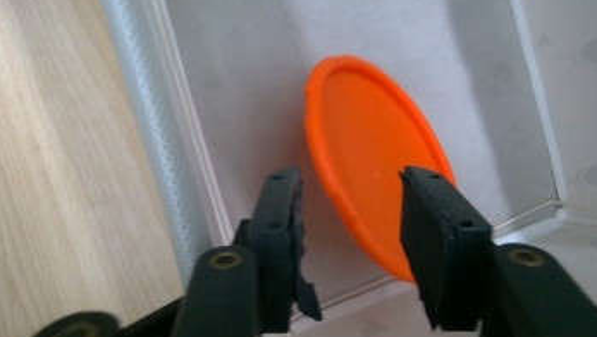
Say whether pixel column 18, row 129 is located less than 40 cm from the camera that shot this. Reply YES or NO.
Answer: YES.
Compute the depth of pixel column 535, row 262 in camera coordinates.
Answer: 6.4 cm.
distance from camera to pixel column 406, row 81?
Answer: 28.5 cm.
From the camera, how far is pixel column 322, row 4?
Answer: 27.3 cm.
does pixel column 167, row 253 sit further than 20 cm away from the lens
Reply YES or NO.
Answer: YES.
